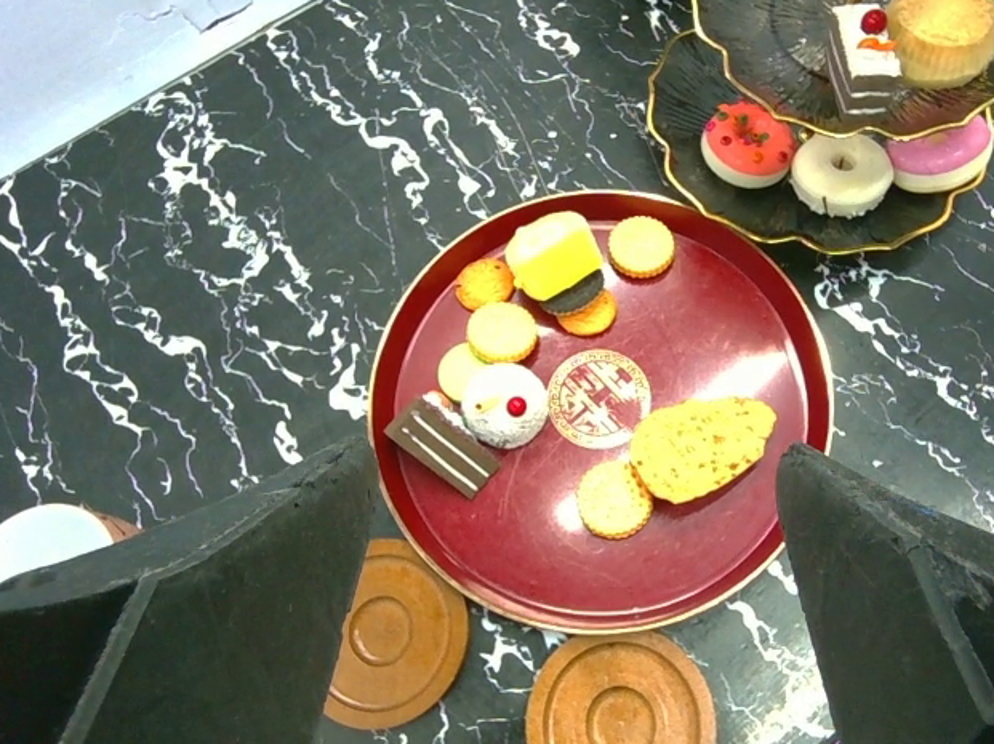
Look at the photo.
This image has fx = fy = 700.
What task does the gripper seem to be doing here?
It seems to be moving or arranging pastries and biscuits on a serving tray.
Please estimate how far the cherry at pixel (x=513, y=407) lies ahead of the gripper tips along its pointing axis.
173 millimeters
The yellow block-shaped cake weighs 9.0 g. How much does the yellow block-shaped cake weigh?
9.0 g
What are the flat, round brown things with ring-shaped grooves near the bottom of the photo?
They look like wooden coasters.
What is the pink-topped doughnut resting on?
It is resting on the lower tier of a dark, gold-edged stand.
